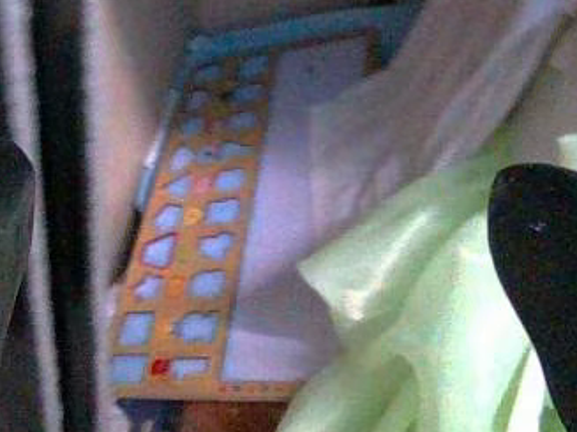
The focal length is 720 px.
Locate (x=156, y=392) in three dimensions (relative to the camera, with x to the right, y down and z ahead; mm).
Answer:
(-94, 124, 513)

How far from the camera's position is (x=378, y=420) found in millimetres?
406

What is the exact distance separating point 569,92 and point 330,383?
0.680ft

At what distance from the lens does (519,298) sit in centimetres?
9.9

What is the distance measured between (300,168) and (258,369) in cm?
17.6

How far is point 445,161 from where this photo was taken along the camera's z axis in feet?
1.45

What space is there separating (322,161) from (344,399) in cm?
22.7

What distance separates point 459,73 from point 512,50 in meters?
0.06

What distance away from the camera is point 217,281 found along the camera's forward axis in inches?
21.73

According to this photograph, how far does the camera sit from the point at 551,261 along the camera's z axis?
9.0 centimetres

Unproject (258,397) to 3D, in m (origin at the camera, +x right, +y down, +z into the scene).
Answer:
(-0.021, 0.119, 0.490)

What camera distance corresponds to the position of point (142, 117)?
599 millimetres

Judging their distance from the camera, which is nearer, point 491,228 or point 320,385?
point 491,228

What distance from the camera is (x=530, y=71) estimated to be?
0.38 meters

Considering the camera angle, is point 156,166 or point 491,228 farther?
point 156,166

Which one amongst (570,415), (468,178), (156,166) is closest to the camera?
(570,415)

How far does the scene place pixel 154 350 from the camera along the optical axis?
0.53 m

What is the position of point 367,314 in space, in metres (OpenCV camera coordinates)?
(0.042, 0.053, 0.406)

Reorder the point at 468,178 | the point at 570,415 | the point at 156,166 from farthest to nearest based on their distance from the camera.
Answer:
the point at 156,166
the point at 468,178
the point at 570,415

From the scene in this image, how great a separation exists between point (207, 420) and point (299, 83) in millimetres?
305

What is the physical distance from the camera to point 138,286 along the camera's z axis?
56.9cm

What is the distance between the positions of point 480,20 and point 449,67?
0.04 meters

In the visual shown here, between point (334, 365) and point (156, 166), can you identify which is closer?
point (334, 365)
